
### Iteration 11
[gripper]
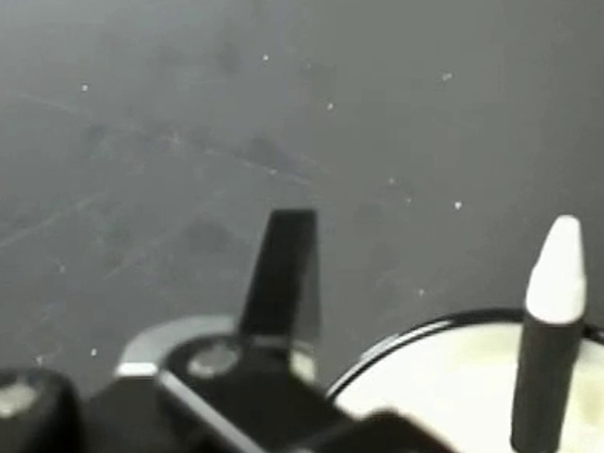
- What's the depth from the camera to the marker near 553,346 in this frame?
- Around 203 mm
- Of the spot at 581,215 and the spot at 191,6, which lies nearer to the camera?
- The spot at 581,215
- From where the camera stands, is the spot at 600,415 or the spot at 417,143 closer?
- The spot at 600,415

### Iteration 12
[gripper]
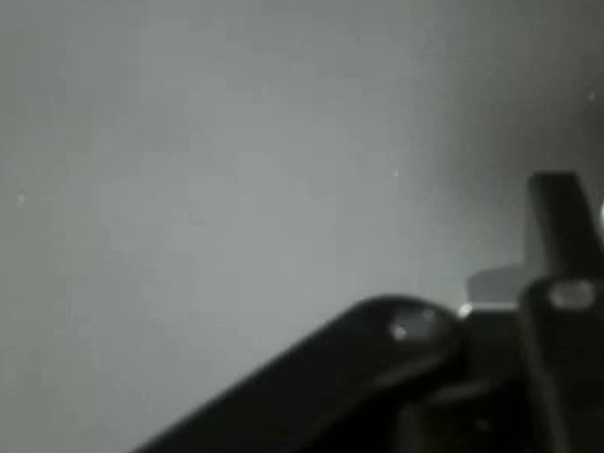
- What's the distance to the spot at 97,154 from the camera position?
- Around 233 mm
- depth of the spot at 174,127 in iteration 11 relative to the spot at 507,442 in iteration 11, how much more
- Around 147 mm
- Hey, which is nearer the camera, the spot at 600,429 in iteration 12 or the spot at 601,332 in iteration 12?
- The spot at 600,429 in iteration 12
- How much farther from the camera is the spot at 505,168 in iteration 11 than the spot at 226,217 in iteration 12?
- 87 mm
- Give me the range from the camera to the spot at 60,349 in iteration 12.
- Around 246 mm
